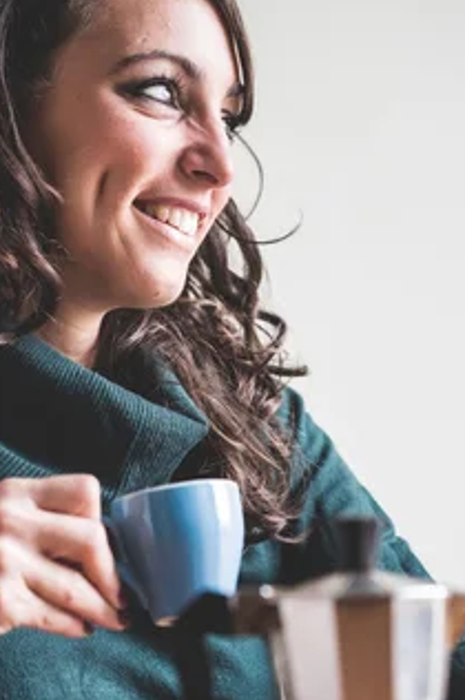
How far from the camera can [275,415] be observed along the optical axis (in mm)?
1700

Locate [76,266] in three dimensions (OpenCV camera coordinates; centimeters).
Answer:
(-16, -9, 154)

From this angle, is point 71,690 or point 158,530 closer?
point 158,530

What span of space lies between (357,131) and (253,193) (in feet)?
0.66

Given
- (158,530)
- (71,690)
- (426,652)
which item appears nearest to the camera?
(426,652)

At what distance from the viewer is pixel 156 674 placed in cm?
137

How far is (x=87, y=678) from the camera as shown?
52.5 inches

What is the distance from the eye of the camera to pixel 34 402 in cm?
143

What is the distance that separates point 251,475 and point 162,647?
0.23 metres

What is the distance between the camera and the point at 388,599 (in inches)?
29.2

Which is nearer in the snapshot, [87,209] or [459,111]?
[87,209]

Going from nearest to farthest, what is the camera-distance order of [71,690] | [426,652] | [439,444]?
1. [426,652]
2. [71,690]
3. [439,444]

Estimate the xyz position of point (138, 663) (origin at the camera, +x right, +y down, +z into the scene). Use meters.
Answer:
(-0.09, 0.29, 1.37)

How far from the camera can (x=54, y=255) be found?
1.54 meters

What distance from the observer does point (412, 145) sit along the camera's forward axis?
2.41 metres

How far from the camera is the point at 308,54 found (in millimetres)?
2401

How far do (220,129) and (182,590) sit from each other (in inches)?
28.9

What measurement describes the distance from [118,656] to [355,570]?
65 cm

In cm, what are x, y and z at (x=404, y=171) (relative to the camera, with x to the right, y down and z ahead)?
(27, -28, 241)

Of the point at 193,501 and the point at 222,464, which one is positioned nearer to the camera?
the point at 193,501

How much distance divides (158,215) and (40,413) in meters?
0.24

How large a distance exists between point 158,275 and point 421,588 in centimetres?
80

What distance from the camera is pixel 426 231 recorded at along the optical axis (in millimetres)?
2403
